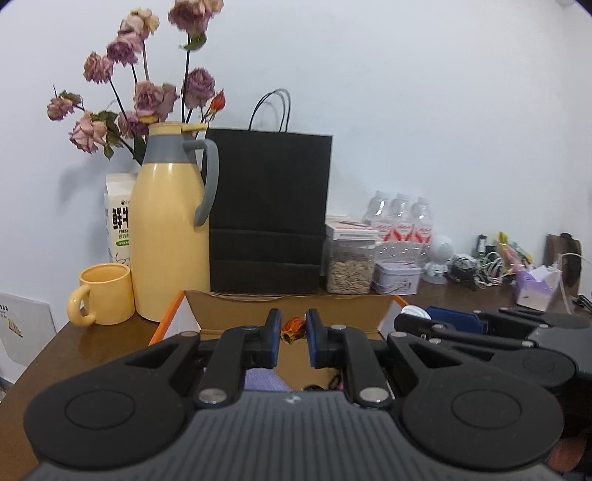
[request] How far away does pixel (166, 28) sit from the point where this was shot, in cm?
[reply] Pixel (166, 28) has a depth from the camera of 48.0 centimetres.
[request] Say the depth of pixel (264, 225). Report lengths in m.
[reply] Relative to the camera, pixel (264, 225) sits at a depth of 0.544 metres.
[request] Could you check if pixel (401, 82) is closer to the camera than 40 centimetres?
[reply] nope
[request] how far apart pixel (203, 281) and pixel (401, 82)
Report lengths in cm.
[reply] Going straight from pixel (203, 281) to pixel (401, 82) covers 67.9 centimetres.
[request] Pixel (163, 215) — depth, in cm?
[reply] In this image, the depth of pixel (163, 215) is roughly 36.6 centimetres.
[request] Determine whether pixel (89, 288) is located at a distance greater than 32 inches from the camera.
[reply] nope
